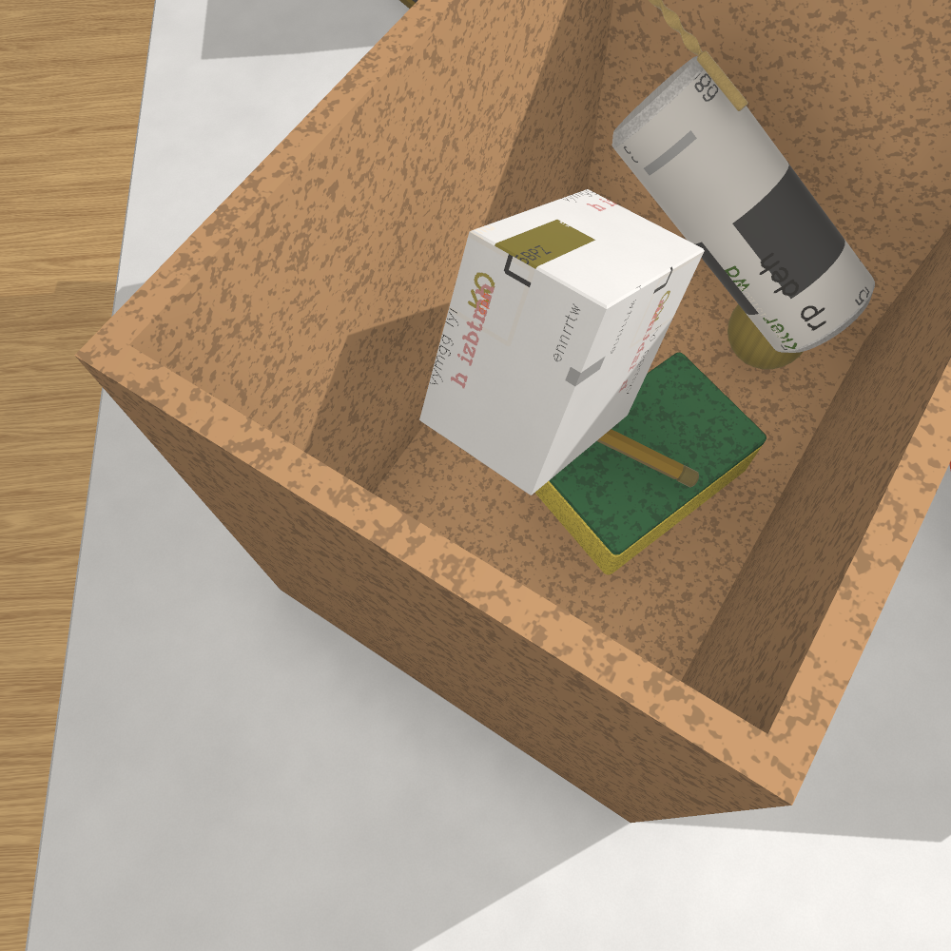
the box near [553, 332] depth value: 11.2 in
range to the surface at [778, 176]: 13.9 in
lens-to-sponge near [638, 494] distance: 15.2 in
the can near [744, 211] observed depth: 13.9 in
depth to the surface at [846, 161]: 14.8 in
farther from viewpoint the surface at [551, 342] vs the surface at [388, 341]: the surface at [388, 341]
